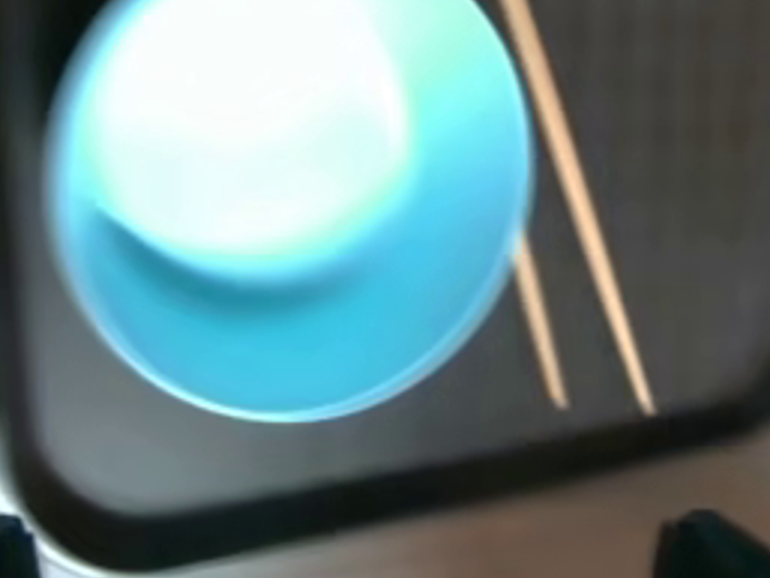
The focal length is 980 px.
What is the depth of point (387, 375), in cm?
25.5
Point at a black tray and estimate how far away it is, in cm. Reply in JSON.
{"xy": [705, 40], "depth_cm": 32.9}
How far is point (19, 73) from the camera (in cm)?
24.8
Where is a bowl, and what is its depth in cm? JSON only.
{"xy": [286, 306], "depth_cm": 28.1}
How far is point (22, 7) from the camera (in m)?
0.246
